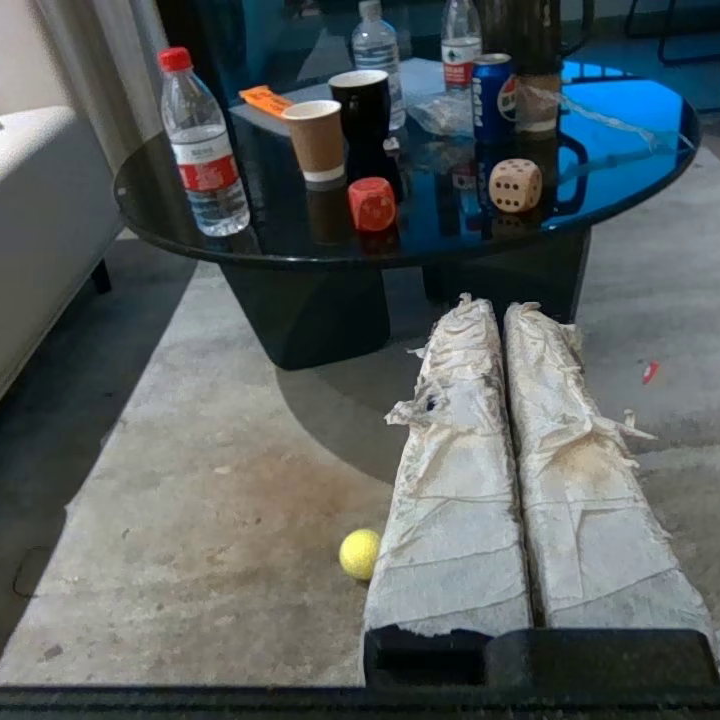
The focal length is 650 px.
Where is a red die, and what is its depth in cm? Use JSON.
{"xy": [372, 203], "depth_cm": 74.3}
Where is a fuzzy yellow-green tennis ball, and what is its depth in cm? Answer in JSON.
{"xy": [358, 551], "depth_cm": 87.0}
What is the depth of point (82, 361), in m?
1.383
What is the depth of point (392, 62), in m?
1.026
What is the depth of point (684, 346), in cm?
123.8
